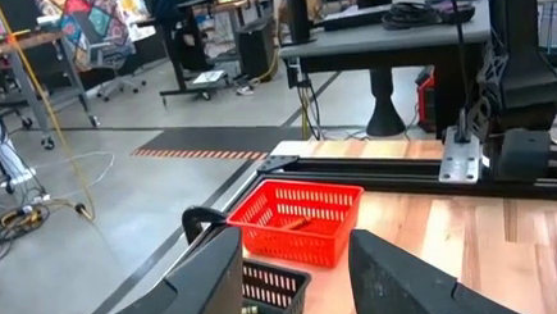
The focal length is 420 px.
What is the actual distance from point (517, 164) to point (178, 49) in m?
4.390

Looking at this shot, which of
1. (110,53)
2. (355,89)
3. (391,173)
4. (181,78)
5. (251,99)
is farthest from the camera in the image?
(110,53)

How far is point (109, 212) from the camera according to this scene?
8.477ft

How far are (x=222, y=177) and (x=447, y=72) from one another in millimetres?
2014

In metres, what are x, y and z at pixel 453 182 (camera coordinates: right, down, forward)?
(0.243, 0.036, 0.586)

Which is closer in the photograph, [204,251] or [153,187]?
[204,251]

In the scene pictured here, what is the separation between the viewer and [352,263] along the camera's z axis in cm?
10.1

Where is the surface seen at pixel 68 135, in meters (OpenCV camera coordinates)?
(-2.191, -0.227, 4.219)

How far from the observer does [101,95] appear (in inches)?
207.08

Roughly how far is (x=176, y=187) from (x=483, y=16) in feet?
7.176

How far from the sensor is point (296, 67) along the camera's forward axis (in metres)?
1.048

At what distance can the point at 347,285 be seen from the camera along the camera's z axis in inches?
18.55

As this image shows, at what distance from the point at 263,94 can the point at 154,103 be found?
133.9cm

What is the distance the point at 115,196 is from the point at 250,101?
1.752 m

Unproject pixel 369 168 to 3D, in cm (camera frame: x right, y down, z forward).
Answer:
(14.7, 1.9, 68.4)

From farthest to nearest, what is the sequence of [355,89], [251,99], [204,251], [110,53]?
[110,53]
[251,99]
[355,89]
[204,251]

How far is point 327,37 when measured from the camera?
103.1 cm

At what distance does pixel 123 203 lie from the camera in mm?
2660

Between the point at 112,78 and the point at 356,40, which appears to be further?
the point at 112,78

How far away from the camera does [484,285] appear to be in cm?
43.6

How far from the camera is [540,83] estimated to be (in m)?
0.492

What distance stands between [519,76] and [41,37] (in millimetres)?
4074

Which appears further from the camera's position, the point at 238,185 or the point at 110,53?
the point at 110,53
